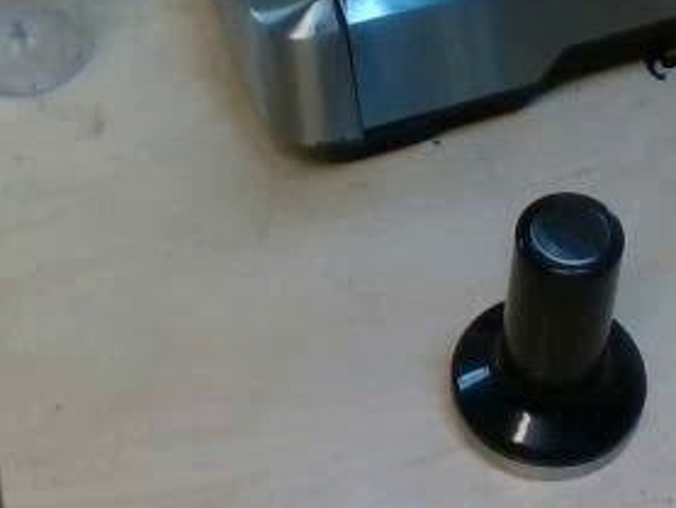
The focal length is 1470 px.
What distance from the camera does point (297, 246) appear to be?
16.28 inches

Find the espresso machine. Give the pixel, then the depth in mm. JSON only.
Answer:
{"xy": [339, 40], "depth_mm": 394}

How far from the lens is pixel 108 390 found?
386mm

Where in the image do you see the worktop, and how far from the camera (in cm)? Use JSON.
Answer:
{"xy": [96, 382], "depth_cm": 38.8}

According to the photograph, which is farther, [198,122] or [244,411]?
[198,122]

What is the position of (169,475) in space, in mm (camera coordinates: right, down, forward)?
(-42, 55, 371)

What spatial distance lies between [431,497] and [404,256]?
0.075m

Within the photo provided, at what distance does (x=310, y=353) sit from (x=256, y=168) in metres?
0.067

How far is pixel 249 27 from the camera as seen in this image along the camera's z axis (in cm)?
40.2

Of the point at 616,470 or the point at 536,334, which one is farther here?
the point at 616,470

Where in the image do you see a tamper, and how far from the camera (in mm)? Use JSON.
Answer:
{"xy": [555, 336], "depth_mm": 341}

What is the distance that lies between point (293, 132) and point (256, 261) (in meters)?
0.038

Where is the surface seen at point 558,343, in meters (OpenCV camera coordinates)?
(0.052, 0.021, 0.344)

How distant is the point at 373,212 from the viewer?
420 millimetres

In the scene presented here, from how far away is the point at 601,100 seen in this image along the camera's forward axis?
0.446 metres

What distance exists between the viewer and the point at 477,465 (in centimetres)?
37.0

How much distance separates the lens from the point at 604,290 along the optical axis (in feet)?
1.080

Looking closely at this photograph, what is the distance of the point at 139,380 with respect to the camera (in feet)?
1.273

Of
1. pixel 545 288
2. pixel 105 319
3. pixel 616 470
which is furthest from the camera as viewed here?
pixel 105 319

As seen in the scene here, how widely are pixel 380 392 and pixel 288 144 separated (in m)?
0.090
